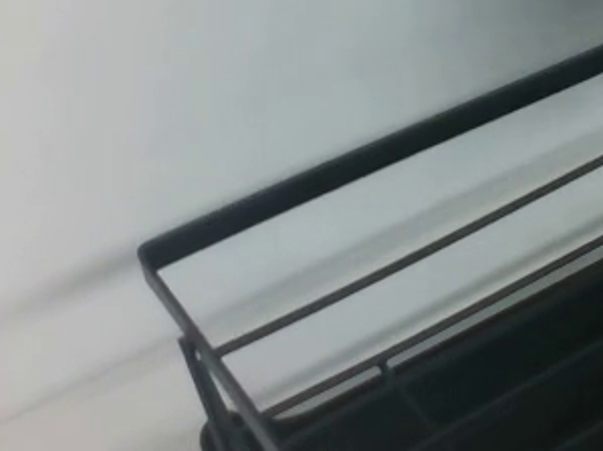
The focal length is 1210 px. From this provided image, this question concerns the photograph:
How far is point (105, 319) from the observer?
477 millimetres

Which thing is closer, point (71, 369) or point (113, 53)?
point (113, 53)

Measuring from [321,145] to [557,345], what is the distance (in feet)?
0.396

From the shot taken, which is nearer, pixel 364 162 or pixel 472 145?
pixel 364 162

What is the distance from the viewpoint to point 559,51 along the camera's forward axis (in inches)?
19.97

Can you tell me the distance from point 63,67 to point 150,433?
0.152 meters

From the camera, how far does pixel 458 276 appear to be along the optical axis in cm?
51.0

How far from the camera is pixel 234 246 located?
48.5 centimetres

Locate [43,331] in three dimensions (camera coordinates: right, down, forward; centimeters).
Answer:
(-9.5, 3.9, 46.6)

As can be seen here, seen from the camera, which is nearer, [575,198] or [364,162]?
[364,162]

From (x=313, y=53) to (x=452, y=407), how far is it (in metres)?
0.142

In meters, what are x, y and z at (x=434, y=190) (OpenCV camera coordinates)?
(0.057, -0.015, 0.519)

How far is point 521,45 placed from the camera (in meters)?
0.494

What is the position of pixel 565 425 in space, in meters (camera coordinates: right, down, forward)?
(0.097, 0.074, 0.443)

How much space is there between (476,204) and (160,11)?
192 mm

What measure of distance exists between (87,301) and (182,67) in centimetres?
10.2

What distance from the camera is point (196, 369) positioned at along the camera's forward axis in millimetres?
361

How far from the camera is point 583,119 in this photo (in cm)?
53.9

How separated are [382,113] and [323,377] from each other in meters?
0.107

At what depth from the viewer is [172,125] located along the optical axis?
0.434 m

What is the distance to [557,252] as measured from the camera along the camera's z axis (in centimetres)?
51.3
